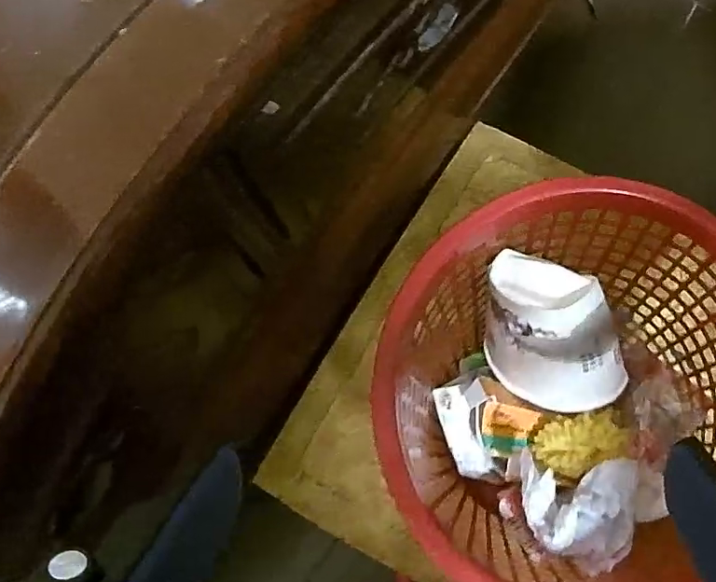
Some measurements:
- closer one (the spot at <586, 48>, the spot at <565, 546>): The spot at <565, 546>.
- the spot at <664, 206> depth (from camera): 9.8 in.
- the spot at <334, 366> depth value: 17.2 in.
